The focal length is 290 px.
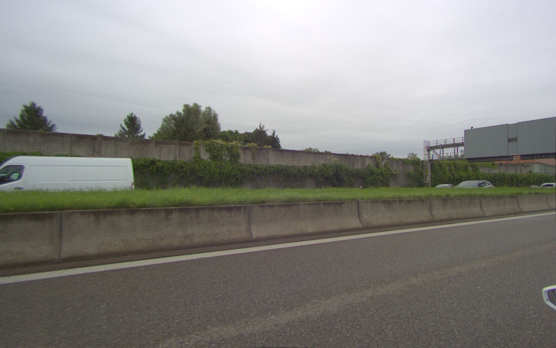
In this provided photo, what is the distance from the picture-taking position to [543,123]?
42.1 m

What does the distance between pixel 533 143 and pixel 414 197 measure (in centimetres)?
4750

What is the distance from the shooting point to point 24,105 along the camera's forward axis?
3958 centimetres

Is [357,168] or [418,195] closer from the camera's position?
[418,195]

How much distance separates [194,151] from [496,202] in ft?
98.2

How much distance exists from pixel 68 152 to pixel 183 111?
110 feet

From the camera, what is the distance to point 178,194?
22.0ft

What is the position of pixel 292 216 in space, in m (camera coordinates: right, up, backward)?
(0.31, -0.98, -7.27)

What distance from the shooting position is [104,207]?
531cm

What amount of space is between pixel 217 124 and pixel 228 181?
28.2m

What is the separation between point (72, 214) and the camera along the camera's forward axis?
493 centimetres

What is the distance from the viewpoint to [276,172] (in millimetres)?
40546

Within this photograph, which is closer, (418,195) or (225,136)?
(418,195)

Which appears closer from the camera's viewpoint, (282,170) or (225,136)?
(282,170)

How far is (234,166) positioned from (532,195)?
28775 millimetres

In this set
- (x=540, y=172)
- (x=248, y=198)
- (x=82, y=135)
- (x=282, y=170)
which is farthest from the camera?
(x=540, y=172)

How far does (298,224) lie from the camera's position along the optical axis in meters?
7.28

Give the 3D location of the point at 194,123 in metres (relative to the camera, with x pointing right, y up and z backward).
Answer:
(-17.19, 10.11, -57.29)

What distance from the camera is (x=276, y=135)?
58208 mm

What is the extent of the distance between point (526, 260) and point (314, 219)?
433 centimetres

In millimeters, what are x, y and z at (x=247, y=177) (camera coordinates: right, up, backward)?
(-4434, -171, -38253)

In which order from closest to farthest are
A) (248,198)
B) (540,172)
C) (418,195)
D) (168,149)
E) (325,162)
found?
(248,198) → (418,195) → (168,149) → (325,162) → (540,172)

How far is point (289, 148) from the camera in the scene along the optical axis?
41912 mm
